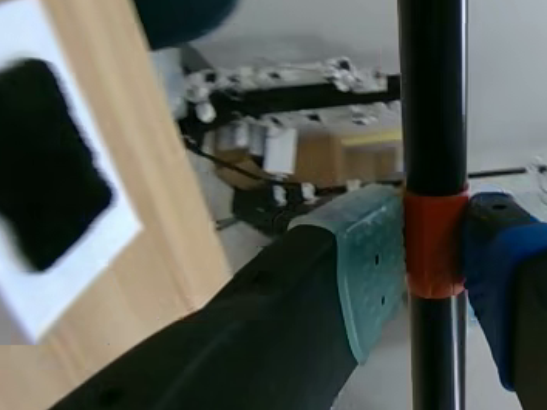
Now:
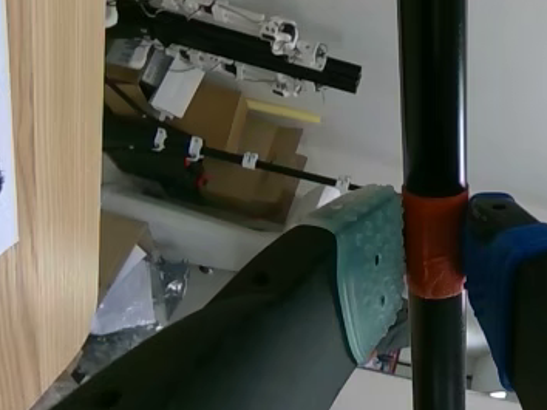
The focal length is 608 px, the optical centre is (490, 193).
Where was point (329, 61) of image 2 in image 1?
[390, 78]
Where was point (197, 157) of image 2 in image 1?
[312, 199]
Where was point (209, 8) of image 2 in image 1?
[276, 74]
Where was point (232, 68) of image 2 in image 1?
[315, 117]
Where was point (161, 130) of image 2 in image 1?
[277, 187]
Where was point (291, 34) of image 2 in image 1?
[347, 69]
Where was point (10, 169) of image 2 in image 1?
[122, 180]
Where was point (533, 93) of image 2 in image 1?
out of view
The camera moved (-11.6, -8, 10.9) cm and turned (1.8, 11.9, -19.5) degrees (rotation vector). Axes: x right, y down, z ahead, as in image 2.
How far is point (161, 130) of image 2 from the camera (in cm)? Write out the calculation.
In image 1: (277, 187)
Lens distortion: small
With the camera's turn undone = (277, 187) rotated by (-1.8, -11.9, 19.5) degrees = (138, 106)
Shift in y = 106 − 130 = -24 px
Pixels from centre = 106 − 193 = -87 px
Depth = (focal length × move down − pixels from centre × move ahead) ÷ shift = (608 × (-8) − (-87) × 10.9) ÷ (-24) = (-4864 − (-948.3)) ÷ (-24) = -3915.7 ÷ (-24) = 163.2 cm
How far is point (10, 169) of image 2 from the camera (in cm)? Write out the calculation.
In image 1: (122, 180)
Lens distortion: too large to triangulate
Estimated depth ≈ 22.2 cm
